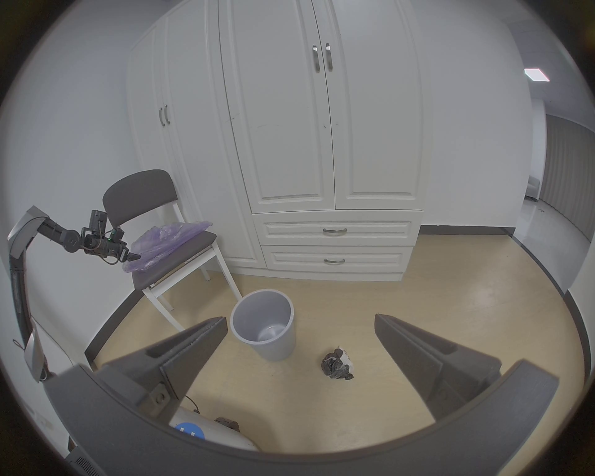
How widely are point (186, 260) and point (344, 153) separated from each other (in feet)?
2.48

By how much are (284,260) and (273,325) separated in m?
0.36

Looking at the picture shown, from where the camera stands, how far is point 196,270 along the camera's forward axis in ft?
3.80

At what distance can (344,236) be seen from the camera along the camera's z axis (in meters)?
0.73

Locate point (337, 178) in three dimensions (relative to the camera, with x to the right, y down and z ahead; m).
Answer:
(0.160, -0.242, 0.610)

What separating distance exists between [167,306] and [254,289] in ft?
1.93

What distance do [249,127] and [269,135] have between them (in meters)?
0.10

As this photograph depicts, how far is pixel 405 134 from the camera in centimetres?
45.9

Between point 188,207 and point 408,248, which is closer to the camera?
point 408,248

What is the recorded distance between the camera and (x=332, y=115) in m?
0.49

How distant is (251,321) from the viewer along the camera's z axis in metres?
0.62

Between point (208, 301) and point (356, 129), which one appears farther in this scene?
point (208, 301)

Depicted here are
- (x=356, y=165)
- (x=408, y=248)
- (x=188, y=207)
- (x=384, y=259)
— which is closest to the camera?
(x=356, y=165)

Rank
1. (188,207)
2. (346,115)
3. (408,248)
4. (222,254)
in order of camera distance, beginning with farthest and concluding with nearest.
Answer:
(222,254)
(188,207)
(408,248)
(346,115)

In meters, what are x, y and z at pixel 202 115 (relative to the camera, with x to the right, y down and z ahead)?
(-0.424, -0.554, 0.546)

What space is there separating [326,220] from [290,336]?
1.616 ft

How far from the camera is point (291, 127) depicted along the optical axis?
21.14 inches

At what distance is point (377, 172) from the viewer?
1.846 ft

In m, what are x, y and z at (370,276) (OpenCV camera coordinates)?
(0.414, 0.214, 0.849)

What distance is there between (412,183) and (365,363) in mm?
742

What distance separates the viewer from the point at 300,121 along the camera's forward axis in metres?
0.52

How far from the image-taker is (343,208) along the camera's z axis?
670 mm

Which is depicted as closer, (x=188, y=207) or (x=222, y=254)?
(x=188, y=207)
